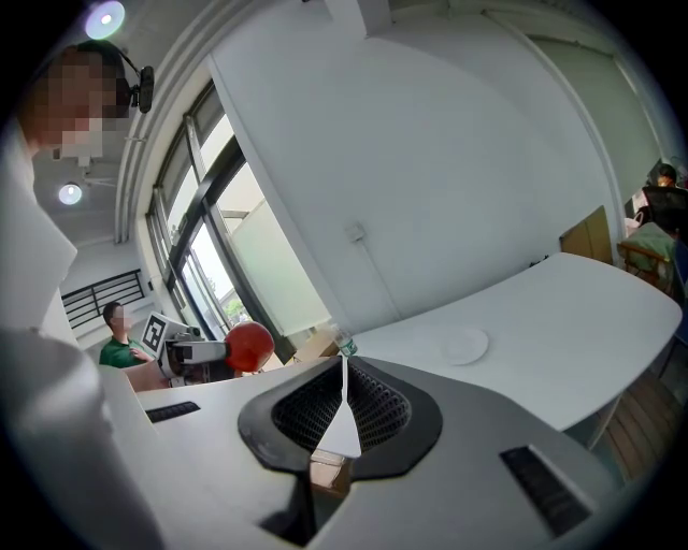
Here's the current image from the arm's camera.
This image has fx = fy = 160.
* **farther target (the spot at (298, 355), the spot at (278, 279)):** The spot at (278, 279)
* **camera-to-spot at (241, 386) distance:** 63 millimetres
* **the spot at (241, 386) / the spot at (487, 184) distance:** 991 millimetres
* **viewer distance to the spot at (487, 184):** 561 millimetres
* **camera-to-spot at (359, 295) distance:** 876 millimetres
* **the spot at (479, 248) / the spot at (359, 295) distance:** 658 millimetres
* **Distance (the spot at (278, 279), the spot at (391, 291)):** 888 millimetres
